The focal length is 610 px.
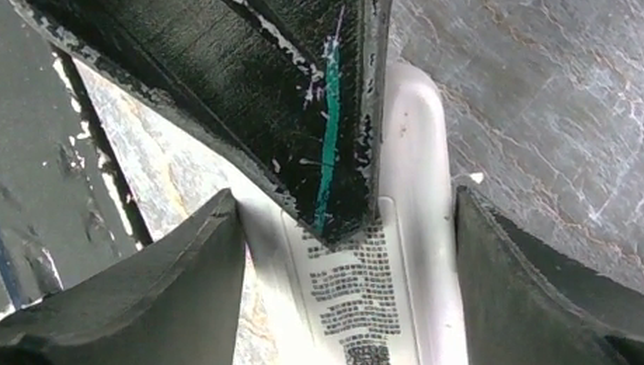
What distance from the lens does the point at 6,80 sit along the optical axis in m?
0.257

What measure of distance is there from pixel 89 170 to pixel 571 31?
7.56 inches

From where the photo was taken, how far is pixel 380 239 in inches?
5.12

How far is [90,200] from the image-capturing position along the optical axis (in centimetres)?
25.1

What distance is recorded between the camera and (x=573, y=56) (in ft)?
0.655

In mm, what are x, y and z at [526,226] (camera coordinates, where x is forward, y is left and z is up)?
(208, -71, -15)

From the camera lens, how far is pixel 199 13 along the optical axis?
10.0cm

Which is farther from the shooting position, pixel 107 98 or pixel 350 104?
pixel 107 98

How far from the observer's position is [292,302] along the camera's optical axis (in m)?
0.144

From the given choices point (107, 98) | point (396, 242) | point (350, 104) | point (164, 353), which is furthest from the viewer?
point (107, 98)

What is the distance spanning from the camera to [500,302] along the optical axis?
102 mm

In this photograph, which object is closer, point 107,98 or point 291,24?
point 291,24

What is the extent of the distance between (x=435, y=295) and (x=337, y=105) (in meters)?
0.057

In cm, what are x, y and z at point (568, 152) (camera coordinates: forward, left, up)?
(20.2, -8.5, 1.0)

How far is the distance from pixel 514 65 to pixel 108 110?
15.9 cm

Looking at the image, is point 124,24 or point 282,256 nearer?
point 124,24

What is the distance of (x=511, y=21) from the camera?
204 mm

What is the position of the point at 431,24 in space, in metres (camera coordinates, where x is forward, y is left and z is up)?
(0.212, -0.039, 0.057)

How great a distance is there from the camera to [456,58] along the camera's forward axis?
0.689ft

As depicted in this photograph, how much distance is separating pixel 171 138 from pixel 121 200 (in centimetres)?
3.3

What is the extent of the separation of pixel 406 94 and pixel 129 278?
6.2cm

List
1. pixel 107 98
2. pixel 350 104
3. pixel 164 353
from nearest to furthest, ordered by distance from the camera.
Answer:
pixel 164 353 → pixel 350 104 → pixel 107 98

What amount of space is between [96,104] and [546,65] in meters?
0.175
